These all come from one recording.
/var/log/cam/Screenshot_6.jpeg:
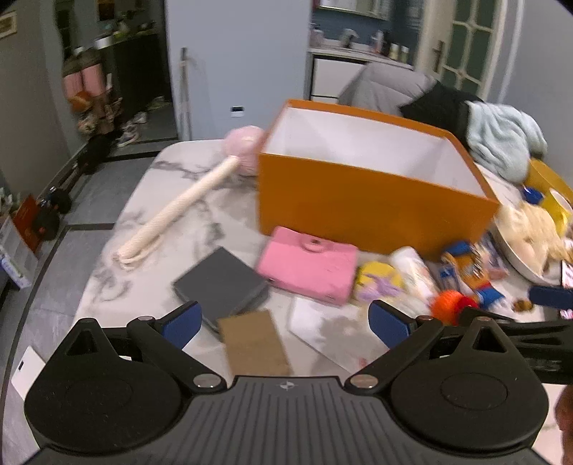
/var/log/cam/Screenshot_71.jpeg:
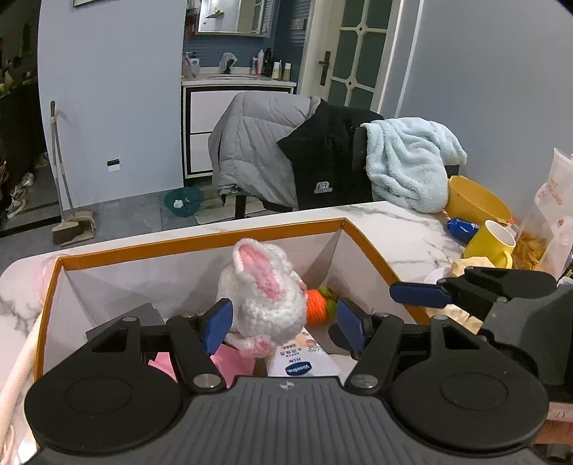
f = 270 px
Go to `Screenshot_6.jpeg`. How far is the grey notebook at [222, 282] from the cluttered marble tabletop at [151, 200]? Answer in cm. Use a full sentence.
The cluttered marble tabletop at [151, 200] lies at a distance from the grey notebook at [222, 282] of about 22.6 cm.
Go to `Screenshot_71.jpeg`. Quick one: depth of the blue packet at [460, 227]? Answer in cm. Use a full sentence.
The blue packet at [460, 227] lies at roughly 46.7 cm from the camera.
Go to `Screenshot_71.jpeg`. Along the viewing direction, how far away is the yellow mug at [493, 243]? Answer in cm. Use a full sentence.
In camera coordinates, the yellow mug at [493, 243] has a depth of 36.2 cm.
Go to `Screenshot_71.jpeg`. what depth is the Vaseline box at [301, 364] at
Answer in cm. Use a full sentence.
The depth at the Vaseline box at [301, 364] is 19.9 cm.
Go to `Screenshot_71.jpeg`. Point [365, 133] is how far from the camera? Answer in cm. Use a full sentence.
Measured from the camera, point [365, 133] is 57.4 cm away.
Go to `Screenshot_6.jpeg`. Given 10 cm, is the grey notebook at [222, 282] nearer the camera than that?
No.
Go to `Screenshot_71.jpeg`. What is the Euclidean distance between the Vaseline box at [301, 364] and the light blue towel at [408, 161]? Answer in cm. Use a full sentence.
Measured in 3D, the distance from the Vaseline box at [301, 364] to the light blue towel at [408, 161] is 52.5 cm.
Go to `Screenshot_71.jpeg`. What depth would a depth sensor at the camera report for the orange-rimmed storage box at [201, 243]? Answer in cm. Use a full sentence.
The distance from the camera to the orange-rimmed storage box at [201, 243] is 22.3 cm.
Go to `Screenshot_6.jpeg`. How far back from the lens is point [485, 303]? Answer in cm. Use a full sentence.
Point [485, 303] lies at roughly 22.1 cm from the camera.
